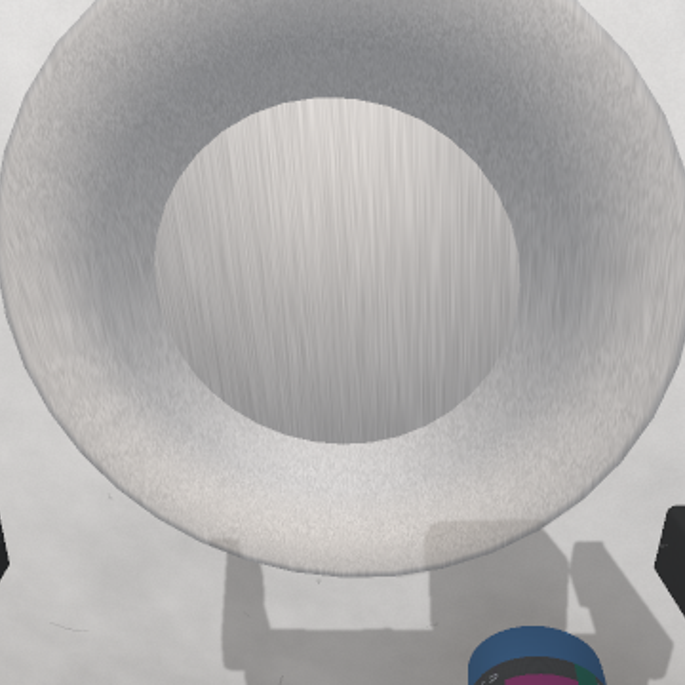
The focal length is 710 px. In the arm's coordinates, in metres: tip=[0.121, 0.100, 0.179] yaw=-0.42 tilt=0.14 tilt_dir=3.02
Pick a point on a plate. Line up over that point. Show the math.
Plate: pixel (347, 269)
Where the gripper would land: (380, 259)
Offset right in the image ≈ -0.010 m
Offset up in the image ≈ -0.004 m
Image right, in the arm's axes = (cos(yaw), sin(yaw)) = (cos(-0.42), sin(-0.42)) = (0.913, -0.408)
Image up, in the arm's axes = (-sin(yaw), cos(yaw)) = (0.408, 0.913)
Move = offset right · image right + offset up · image up = -0.010 · (0.913, -0.408) + (-0.004) · (0.408, 0.913) = (-0.011, 0.000) m
Goal = tip + move = (0.121, 0.100) + (-0.011, 0.000) = (0.110, 0.100) m
Distance to move = √((-0.011)² + 0.000²) = 0.011 m
Already lined up (within 0.02 m)? 0.011 < 0.02, so yes
